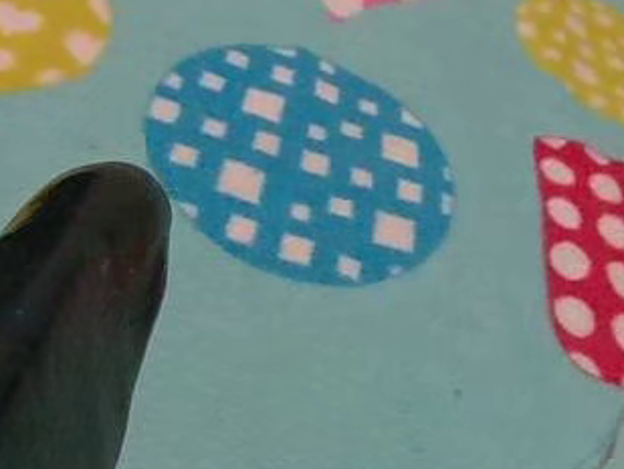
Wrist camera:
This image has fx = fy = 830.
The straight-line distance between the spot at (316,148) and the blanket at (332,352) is 97 mm.
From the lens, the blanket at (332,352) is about 280 mm away.
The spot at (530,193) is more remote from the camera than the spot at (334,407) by 104 mm.
